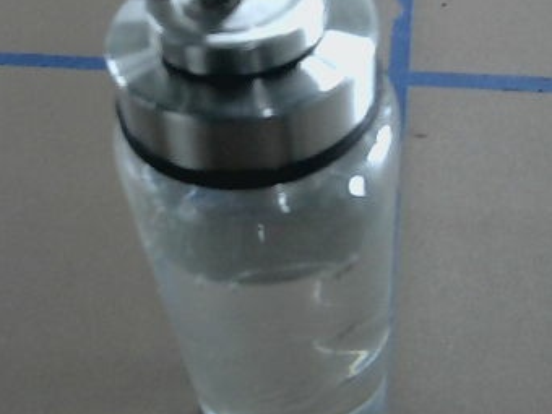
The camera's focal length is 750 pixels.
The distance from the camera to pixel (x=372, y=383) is 21.0 centimetres.
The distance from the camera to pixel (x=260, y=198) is 13.7 centimetres.
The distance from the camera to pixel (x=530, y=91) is 35.3 centimetres.
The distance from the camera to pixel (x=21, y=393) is 27.3 centimetres.
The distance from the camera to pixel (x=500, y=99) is 35.1 centimetres.
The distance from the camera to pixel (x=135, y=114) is 13.1 centimetres.
